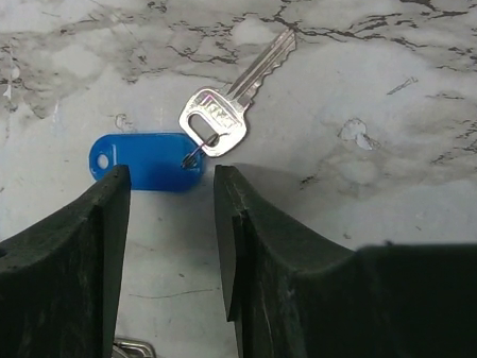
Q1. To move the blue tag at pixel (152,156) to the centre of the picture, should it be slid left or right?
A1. right

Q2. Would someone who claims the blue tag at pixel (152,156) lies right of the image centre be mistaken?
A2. yes

